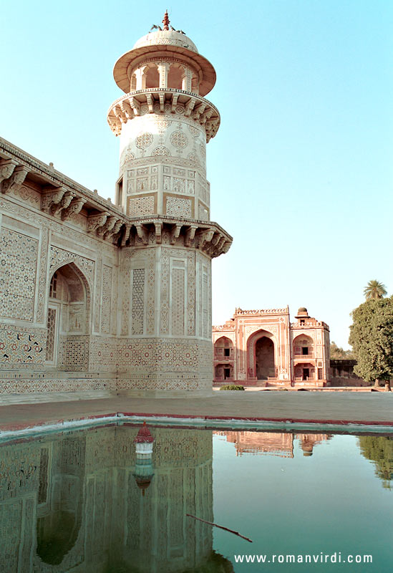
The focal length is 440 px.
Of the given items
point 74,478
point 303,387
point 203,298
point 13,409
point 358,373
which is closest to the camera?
point 74,478

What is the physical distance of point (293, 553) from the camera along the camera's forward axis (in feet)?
6.93

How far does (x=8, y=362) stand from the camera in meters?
8.95

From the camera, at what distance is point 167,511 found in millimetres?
2713

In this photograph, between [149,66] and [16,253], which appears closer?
[16,253]

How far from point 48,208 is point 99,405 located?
4.73 m

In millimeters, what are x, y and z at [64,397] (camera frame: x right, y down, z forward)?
(-3099, 2619, 10414)

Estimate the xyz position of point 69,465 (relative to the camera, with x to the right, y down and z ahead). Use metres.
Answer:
(-1.12, 1.57, 3.90)

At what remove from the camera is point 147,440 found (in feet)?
12.8

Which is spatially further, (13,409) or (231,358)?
(231,358)

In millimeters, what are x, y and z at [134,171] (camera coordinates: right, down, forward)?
(-1921, -3544, 13656)

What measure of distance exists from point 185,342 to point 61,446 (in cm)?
790

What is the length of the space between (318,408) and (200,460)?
5.31m

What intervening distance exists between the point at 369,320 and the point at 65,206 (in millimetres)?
26114

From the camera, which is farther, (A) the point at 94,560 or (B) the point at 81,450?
(B) the point at 81,450

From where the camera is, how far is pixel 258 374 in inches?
1695

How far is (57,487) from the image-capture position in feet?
10.7

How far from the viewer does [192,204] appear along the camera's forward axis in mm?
13570

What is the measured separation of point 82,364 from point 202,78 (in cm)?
1047

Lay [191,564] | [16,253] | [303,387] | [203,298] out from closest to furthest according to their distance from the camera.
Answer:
[191,564], [16,253], [203,298], [303,387]

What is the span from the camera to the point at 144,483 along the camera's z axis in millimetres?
3301

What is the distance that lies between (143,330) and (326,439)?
793 centimetres

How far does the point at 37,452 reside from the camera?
440cm
